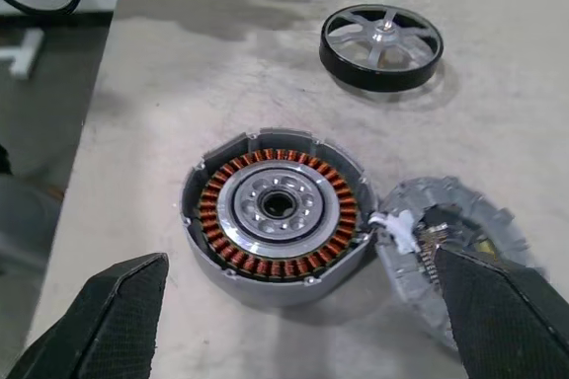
the round grey copper-ringed motor housing measured width ... 9.3 cm
